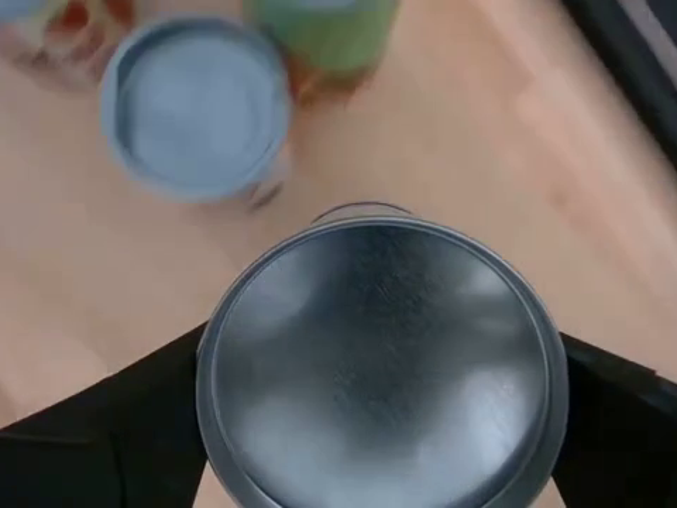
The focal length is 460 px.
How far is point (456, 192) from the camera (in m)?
0.260
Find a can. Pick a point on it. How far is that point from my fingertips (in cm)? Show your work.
Where the fingertips would meet: pixel (373, 335), depth ≈ 10.9 cm
Can: pixel (196, 105), depth ≈ 16.0 cm
Forward = object depth - fingertip depth = 16.0 - 10.9 = 5.1 cm
Right of the fingertips ≈ -5.7 cm
Down from the fingertips ≈ -7.2 cm
Straight-line distance = √(forward² + right² + down²) = √(5.1² + (-5.7)² + (-7.2)²) = 10.5 cm
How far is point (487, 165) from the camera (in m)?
0.262
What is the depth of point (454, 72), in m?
0.263
